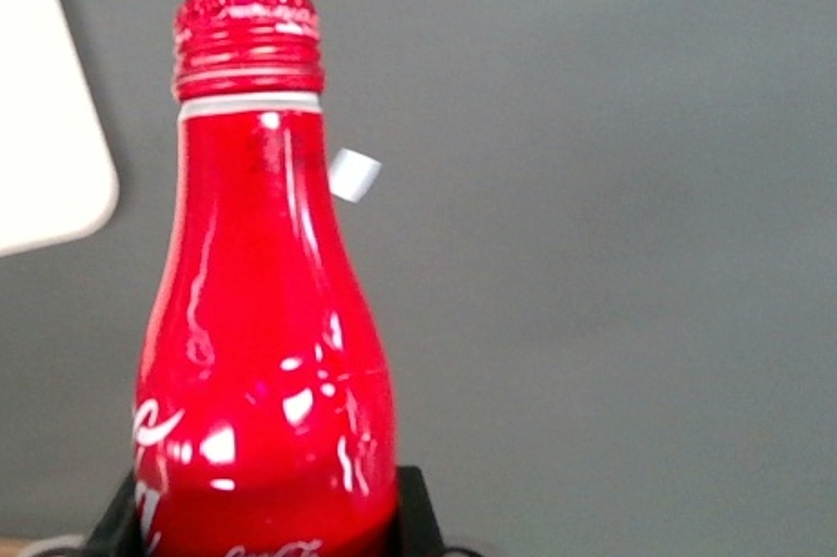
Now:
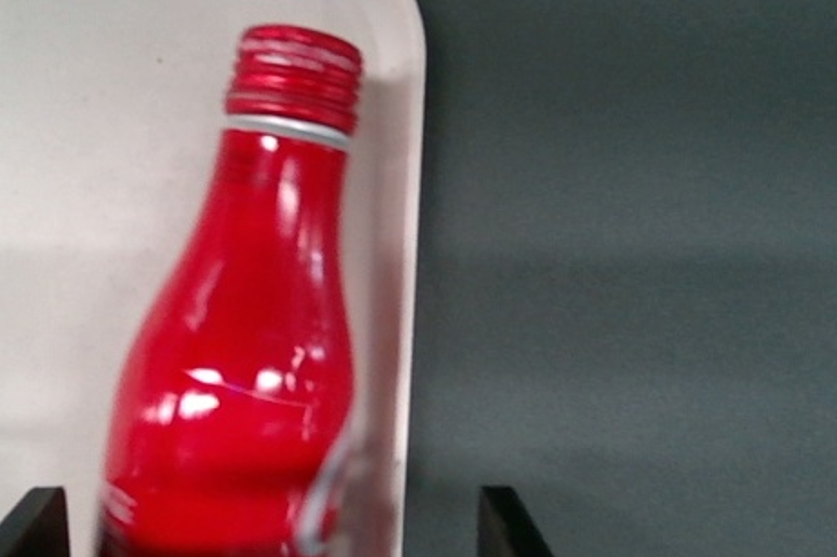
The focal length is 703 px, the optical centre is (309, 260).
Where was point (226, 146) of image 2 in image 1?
moved
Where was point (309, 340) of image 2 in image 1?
moved
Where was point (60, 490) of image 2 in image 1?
on the gripper
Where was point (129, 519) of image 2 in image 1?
moved
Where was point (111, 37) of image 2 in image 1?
out of view
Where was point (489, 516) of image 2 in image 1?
on the gripper
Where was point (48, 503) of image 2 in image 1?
on the gripper
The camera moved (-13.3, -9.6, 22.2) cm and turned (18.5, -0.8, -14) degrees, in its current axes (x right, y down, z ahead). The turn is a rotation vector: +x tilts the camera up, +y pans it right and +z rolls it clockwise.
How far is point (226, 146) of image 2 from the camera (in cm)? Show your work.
Same point in image 1: it moved, so can't triangulate
Estimated depth ≈ 15.7 cm
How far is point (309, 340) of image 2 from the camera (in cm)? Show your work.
Same point in image 1: it moved, so can't triangulate
Estimated depth ≈ 15.3 cm
